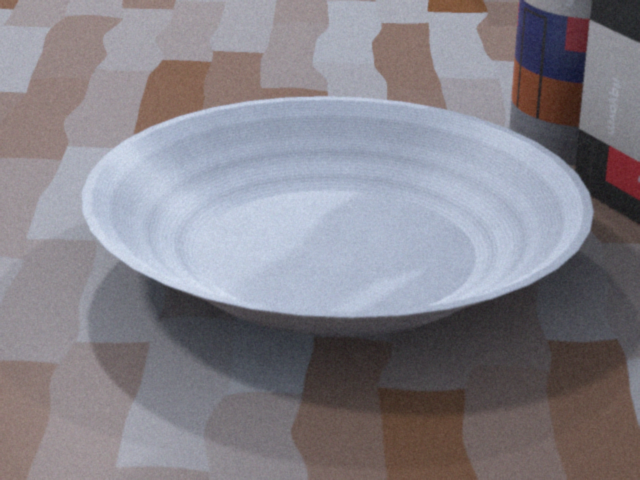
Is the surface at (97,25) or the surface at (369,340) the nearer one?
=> The surface at (369,340).
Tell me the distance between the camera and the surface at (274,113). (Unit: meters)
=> 0.592 m.
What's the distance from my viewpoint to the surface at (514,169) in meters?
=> 0.562 m.
